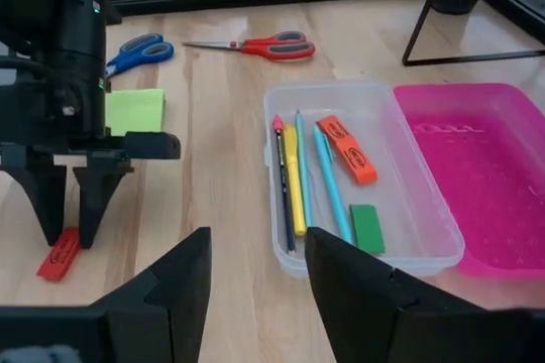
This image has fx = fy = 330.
Q1. Is it accurate to tell a viewer of this photo that the orange eraser at [347, 149] sits on the right side of the pink lid at [477, 165]?
A1. No.

Q2. Camera's view: is leftward or rightward the way to push the pink lid at [477, 165] so it ends up touching the orange eraser at [347, 149]?
A2. Leftward.

